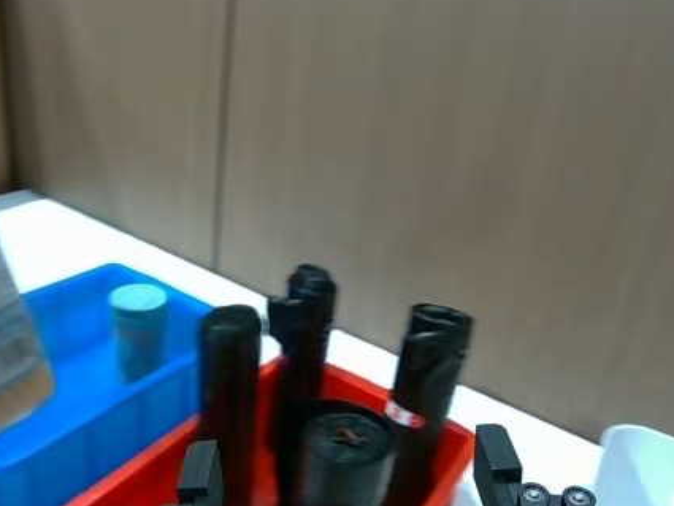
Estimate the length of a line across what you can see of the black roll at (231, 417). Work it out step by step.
Physical span ≈ 3.5 cm
Edges: (200, 417), (256, 417)
Apparent span = 256 − 200 = 56 px
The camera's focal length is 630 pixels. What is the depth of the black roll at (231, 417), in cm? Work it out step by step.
Distance from the camera = focal length × physical span ÷ apparent span = 630 × 3.5 ÷ 56 = 39.4 cm
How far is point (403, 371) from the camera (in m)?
0.422
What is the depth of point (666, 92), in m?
0.471
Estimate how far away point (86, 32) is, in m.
0.774
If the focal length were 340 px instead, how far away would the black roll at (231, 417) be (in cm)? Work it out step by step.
Distance from the camera = focal length × physical span ÷ apparent span = 340 × 3.5 ÷ 56 = 21.2 cm
